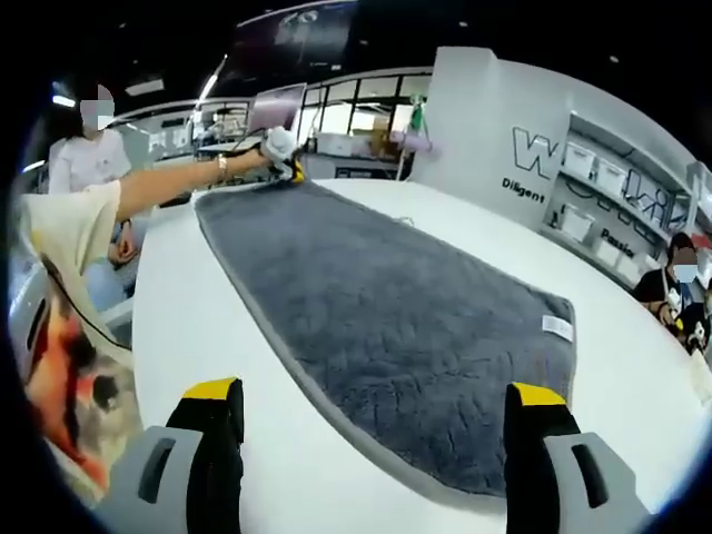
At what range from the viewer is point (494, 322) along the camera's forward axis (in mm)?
229

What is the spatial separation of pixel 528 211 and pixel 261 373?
2.74m

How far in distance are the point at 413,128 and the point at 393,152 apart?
57.5 cm

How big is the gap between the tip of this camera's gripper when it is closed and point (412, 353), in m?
0.06

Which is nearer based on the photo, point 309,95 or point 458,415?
point 458,415

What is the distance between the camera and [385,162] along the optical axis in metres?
2.51

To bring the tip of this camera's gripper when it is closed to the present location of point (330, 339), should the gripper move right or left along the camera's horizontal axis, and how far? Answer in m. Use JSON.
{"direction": "left", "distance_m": 0.042}

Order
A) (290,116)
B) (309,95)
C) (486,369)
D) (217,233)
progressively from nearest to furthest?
(486,369)
(217,233)
(290,116)
(309,95)

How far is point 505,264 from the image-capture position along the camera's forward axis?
1.303 ft

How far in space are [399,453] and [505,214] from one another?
2.75 meters

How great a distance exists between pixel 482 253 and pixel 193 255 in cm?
48.6

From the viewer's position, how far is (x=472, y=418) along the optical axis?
0.13 meters

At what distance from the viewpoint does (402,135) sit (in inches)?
79.12

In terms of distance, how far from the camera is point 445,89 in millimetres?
2034

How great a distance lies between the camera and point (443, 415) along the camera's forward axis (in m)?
0.13

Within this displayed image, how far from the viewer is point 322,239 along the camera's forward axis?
12.99 inches

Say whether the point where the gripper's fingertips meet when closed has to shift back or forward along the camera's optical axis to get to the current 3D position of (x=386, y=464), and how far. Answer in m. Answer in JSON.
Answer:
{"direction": "back", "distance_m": 0.025}

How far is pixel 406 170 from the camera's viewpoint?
2724 millimetres

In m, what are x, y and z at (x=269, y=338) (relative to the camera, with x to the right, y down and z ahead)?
(-0.079, 0.047, 0.170)

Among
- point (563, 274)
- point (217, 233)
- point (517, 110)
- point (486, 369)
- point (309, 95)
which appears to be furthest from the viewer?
point (309, 95)

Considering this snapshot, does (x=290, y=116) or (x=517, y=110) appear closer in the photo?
(x=290, y=116)

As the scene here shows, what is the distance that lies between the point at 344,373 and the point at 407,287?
13.3 centimetres

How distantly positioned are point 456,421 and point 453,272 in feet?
0.72

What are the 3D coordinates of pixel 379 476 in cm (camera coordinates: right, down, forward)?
(0.6, 11.0, 9.6)

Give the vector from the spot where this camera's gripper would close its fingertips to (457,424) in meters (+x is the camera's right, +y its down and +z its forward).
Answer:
(0.047, 0.042, 0.000)

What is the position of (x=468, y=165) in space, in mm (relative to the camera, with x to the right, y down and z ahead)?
(1138, -1302, 2321)
